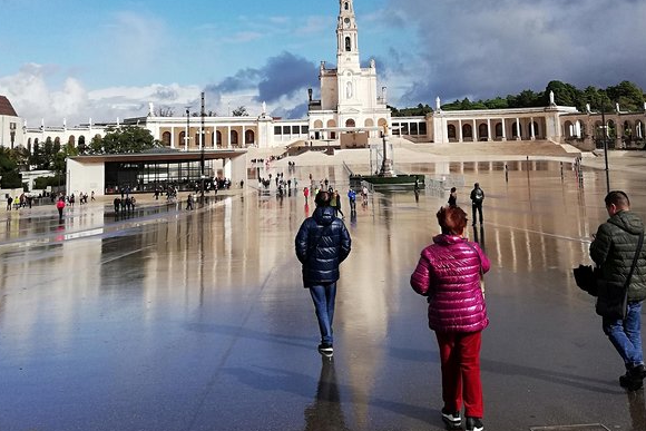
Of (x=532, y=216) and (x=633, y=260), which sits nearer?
(x=633, y=260)

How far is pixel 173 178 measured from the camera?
5397cm

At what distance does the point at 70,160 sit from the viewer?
4564 cm

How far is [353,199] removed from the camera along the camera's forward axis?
874 inches

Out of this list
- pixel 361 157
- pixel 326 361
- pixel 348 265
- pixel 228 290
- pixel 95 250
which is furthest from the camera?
pixel 361 157

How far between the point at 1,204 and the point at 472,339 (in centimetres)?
5761

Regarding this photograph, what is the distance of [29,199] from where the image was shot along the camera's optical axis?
153 ft

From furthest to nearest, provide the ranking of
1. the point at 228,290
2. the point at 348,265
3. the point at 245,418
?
the point at 348,265 > the point at 228,290 > the point at 245,418

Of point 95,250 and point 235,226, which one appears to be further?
point 235,226

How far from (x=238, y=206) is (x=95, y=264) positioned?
1880 centimetres

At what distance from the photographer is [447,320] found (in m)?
3.81

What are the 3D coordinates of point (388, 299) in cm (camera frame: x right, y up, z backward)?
(101, -129, -776)

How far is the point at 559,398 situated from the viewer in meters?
4.24

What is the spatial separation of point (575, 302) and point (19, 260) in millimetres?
13051

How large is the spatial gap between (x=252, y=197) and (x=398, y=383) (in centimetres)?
3470

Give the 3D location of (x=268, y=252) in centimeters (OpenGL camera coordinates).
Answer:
(-137, -94, -1291)

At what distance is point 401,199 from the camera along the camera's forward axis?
3064 centimetres

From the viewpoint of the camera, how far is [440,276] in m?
3.82

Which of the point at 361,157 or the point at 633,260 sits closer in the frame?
the point at 633,260

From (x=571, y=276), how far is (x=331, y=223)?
553 cm

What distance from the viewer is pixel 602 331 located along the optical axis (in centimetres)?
593

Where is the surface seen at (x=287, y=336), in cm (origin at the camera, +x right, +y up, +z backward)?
(-42, -147, -616)

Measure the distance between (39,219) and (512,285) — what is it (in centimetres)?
2966
